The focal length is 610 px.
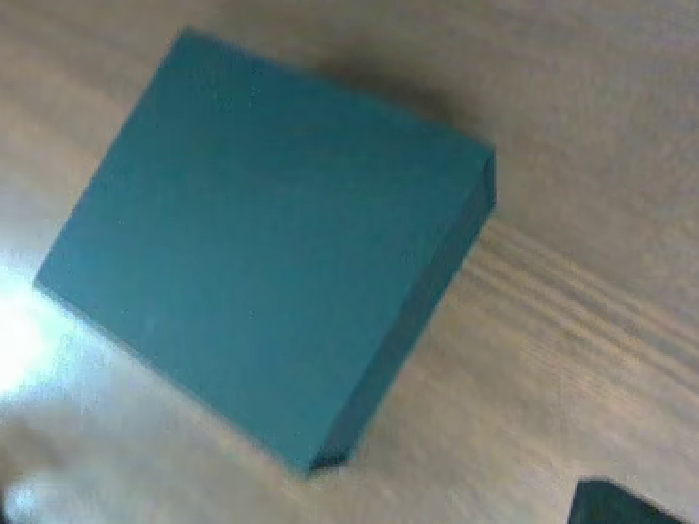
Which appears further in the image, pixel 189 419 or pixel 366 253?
pixel 189 419

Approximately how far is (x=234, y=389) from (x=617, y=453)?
205 millimetres

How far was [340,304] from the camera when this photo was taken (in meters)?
0.305

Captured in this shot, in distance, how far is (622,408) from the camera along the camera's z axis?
13.51 inches

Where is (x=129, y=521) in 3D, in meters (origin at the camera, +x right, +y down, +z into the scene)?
(-0.147, 0.174, 0.388)

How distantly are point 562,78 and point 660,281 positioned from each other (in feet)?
0.446

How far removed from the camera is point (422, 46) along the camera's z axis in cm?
42.4

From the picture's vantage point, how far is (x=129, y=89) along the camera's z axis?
0.476 meters

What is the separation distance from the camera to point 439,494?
13.83 inches

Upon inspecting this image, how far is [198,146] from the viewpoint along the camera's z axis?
34.6 centimetres

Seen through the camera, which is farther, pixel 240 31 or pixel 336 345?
pixel 240 31

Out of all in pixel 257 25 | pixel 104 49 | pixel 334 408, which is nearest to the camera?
pixel 334 408

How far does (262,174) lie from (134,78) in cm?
21.6

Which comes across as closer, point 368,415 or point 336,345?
point 336,345

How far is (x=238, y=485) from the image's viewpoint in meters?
0.378

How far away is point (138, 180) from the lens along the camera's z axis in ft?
1.148

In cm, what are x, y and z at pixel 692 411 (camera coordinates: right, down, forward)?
(17.6, 7.8, 33.6)

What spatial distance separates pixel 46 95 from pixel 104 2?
0.306 feet

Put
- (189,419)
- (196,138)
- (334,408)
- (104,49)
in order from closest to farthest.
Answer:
(334,408), (196,138), (189,419), (104,49)

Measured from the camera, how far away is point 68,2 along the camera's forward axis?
1.691 ft

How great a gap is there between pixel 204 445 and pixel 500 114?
28.4 cm

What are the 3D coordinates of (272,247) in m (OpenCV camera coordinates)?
(-0.041, -0.007, 0.320)

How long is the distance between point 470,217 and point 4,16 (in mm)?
471
